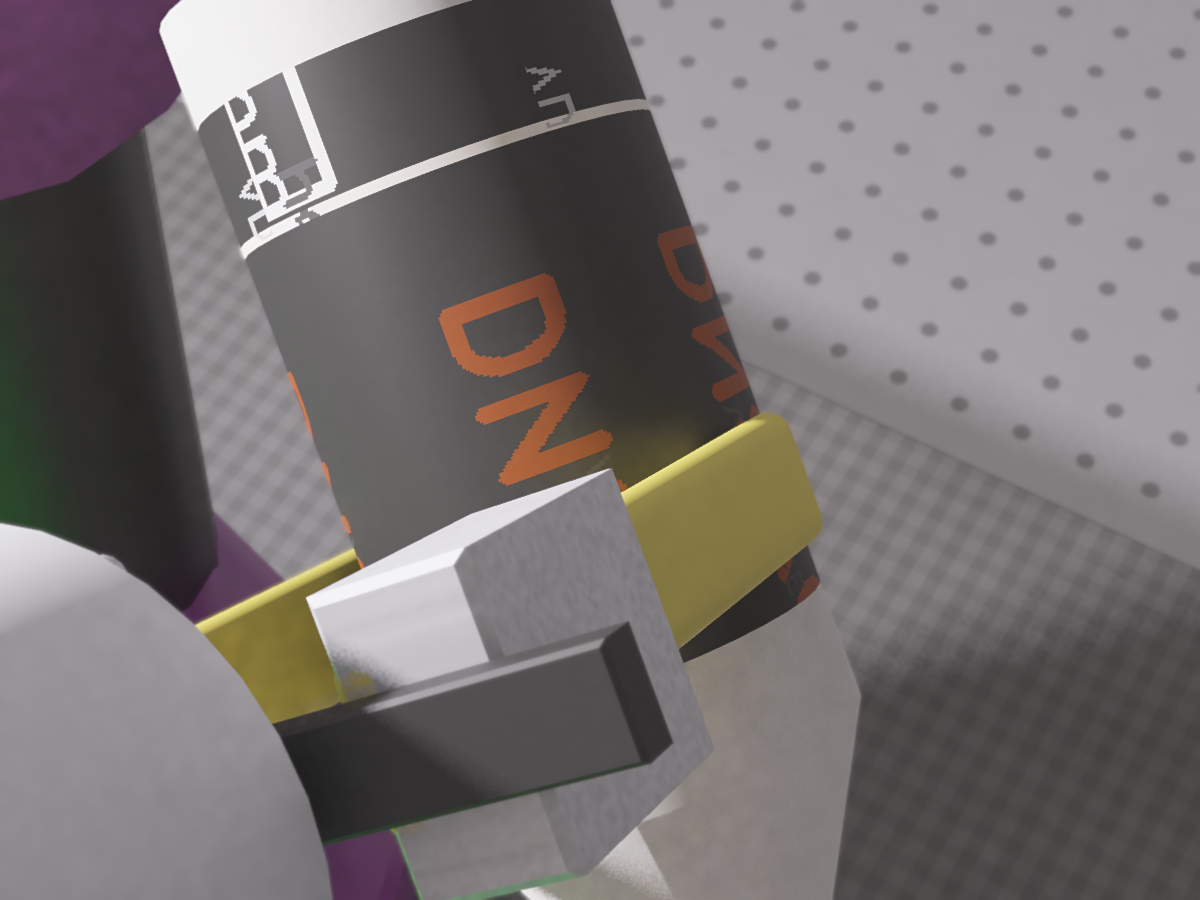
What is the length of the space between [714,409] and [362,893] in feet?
1.295

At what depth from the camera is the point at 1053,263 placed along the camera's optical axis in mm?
1614

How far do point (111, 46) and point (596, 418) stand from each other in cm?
12.2

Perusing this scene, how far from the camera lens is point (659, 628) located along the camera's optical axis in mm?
197

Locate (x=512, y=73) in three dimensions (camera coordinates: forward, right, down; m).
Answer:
(0.263, -0.011, -0.049)

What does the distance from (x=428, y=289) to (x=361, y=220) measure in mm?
13

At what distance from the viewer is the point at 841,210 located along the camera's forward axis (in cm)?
165.7

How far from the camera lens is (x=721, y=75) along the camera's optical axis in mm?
1747

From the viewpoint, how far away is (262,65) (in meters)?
0.264

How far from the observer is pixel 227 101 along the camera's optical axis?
27.0cm

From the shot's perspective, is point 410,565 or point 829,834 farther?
point 829,834

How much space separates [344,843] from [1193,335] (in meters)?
1.099

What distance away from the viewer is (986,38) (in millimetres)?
1751

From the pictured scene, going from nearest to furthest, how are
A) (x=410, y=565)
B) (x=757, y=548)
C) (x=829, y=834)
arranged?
(x=410, y=565), (x=757, y=548), (x=829, y=834)

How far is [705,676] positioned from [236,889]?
0.118m

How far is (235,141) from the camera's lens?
27.1 centimetres

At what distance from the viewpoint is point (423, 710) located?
0.165 meters

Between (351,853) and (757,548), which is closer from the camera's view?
(757,548)

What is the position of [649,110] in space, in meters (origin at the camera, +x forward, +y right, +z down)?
(0.285, 0.007, -0.048)

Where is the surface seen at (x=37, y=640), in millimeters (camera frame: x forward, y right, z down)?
(155, -44, 15)

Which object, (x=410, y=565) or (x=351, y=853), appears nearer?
(x=410, y=565)

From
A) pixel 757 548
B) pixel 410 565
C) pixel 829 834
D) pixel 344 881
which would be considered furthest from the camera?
pixel 344 881
